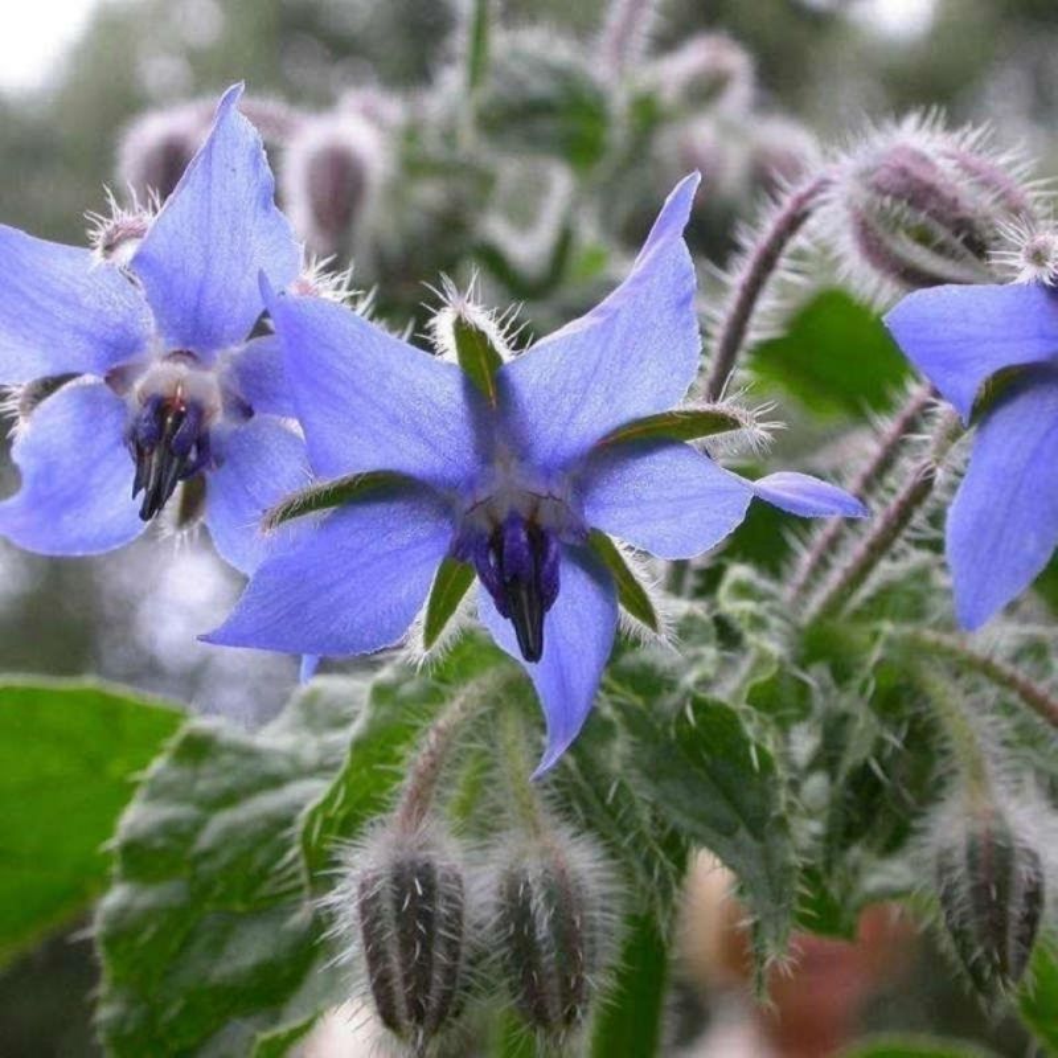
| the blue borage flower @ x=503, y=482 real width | 24 mm |
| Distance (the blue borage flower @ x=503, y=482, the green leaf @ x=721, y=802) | 18 mm |
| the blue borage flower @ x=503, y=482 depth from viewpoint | 107 mm |
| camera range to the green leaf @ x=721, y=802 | 114 mm |
